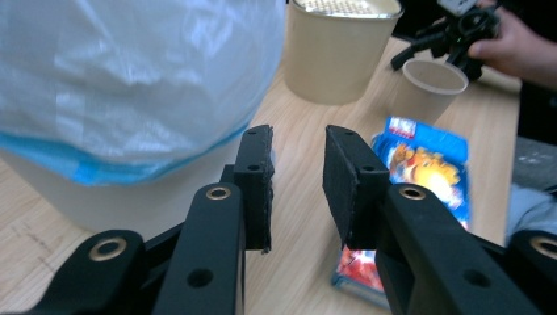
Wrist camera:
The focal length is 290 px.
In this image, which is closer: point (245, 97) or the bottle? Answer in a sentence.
I don't see any bottle in this image.
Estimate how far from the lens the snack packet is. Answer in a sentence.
It's about 27.6 cm away.
